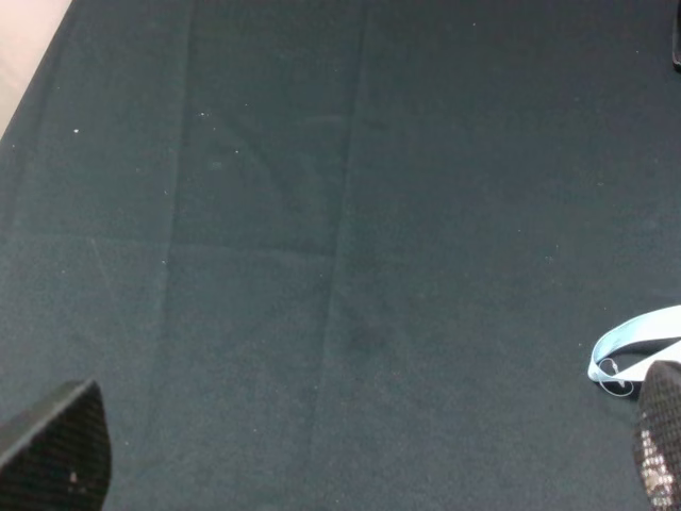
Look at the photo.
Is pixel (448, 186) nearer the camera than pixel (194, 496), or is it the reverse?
Pixel (194, 496)
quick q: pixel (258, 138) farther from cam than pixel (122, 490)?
Yes
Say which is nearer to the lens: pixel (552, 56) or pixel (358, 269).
Pixel (358, 269)
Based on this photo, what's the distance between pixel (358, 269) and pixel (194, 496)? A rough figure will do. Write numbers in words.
Six inches
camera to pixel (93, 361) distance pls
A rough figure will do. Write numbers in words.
Fourteen inches
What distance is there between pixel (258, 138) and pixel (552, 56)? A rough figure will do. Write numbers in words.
Nine inches
